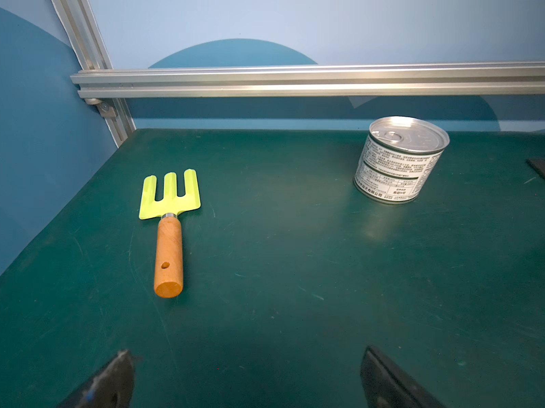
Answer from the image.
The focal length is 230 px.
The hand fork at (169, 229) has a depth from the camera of 0.209 m.
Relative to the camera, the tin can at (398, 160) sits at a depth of 0.239 m.
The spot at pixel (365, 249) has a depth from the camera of 0.229 m.
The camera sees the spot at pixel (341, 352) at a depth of 0.163 m.
